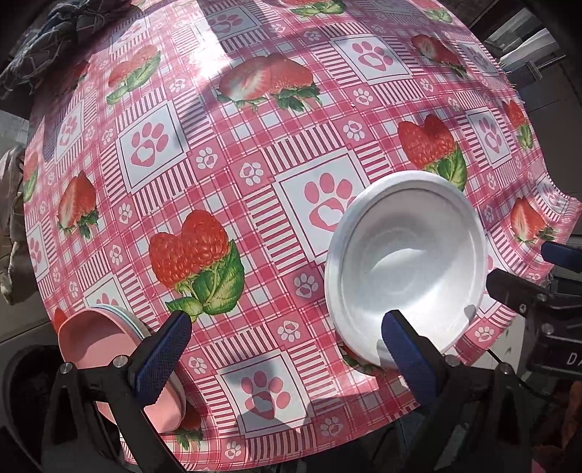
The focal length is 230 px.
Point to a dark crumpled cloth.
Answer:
(44, 44)

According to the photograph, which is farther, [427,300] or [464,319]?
[427,300]

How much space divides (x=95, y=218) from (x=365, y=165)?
26.3 cm

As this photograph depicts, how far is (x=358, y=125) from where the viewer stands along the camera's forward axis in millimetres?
174

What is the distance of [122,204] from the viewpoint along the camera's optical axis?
0.168 meters

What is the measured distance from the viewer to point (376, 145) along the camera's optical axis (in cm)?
17.4

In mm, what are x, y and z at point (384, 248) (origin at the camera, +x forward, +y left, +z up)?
(167, -73, -9)

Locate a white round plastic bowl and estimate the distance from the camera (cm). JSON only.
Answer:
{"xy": [406, 261], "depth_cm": 16.8}

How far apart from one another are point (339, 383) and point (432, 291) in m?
0.112

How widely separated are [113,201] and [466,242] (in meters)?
0.310

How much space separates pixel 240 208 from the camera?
0.171 m

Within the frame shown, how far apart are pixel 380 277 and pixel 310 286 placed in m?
0.056

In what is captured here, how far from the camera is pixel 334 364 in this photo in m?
0.167

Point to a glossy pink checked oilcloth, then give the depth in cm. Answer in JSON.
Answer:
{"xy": [255, 173], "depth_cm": 17.2}

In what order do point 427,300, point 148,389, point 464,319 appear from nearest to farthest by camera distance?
point 148,389 → point 464,319 → point 427,300

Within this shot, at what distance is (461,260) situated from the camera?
0.471 feet

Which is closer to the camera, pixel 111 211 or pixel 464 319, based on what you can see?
pixel 464 319

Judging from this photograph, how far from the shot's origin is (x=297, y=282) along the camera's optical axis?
174mm

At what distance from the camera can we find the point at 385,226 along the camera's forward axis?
160 millimetres

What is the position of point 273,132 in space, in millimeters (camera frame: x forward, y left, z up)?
(172, 14, 85)
